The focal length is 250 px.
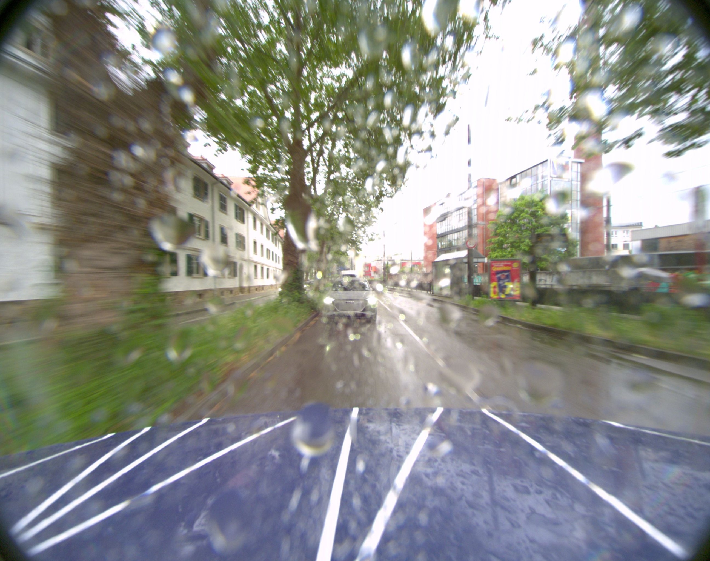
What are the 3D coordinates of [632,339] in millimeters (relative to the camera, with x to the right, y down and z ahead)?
(5894, 1195, 5328)

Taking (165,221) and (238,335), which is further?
(238,335)

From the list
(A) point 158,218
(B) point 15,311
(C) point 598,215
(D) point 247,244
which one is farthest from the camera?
(C) point 598,215

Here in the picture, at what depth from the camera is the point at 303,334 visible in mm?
7647

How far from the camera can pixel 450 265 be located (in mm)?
17195

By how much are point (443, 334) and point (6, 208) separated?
16191 mm

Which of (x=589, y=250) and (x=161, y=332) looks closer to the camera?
(x=161, y=332)

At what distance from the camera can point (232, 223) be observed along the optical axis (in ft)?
79.4

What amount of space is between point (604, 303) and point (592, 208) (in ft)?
131

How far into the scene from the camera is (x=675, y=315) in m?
5.59

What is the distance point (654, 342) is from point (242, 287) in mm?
28501

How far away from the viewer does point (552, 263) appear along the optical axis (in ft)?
102

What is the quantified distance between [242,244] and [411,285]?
60.5 feet

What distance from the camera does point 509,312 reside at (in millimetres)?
10246

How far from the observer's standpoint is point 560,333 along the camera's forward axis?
692cm

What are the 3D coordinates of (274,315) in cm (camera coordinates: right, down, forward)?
(-269, 106, 818)

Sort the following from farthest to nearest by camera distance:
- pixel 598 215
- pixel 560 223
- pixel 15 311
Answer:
pixel 598 215 → pixel 560 223 → pixel 15 311

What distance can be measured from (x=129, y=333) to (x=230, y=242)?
2302cm

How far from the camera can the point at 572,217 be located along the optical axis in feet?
112

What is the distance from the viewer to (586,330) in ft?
22.1

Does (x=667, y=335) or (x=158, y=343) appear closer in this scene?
(x=158, y=343)

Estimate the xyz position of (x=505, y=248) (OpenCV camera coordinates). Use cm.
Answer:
(2032, -473, 3407)

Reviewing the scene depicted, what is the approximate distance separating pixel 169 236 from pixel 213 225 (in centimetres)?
1953
